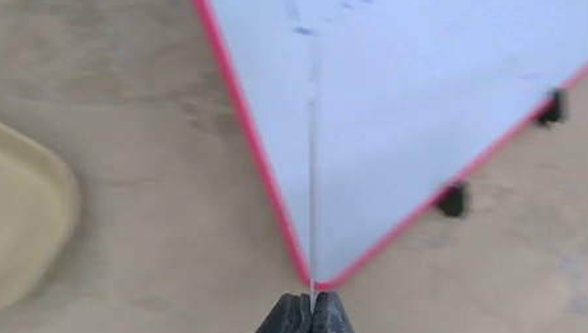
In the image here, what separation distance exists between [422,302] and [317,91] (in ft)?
0.649

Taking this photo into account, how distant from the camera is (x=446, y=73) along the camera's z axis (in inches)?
15.61

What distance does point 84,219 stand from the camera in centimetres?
36.5

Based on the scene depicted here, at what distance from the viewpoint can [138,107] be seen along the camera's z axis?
1.313 ft

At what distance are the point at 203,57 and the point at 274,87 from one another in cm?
13.6

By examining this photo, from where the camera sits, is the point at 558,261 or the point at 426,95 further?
the point at 558,261

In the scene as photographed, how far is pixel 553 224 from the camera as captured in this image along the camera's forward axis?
0.500 meters

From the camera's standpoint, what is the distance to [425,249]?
17.48 inches

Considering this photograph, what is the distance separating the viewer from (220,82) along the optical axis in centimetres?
42.8

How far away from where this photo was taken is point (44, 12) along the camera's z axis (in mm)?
399

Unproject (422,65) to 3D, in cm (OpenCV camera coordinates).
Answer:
(8.7, -6.7, 37.9)

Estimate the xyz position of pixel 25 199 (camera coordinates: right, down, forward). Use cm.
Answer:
(-16.1, 2.1, 35.5)

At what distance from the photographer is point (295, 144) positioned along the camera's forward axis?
0.330 m

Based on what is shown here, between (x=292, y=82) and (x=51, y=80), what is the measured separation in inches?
6.73

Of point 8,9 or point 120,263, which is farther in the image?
point 8,9

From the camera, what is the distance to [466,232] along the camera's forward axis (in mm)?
463

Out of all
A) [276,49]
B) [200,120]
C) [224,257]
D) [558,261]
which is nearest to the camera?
[276,49]

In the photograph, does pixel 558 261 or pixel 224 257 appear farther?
pixel 558 261

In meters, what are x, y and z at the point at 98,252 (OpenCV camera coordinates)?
(-0.122, 0.054, 0.361)

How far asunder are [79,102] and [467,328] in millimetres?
331

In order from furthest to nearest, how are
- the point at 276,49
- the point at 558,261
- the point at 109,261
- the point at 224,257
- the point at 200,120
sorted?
the point at 558,261, the point at 200,120, the point at 224,257, the point at 109,261, the point at 276,49

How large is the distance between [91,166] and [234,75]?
13.8cm

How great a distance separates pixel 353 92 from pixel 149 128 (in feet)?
0.474
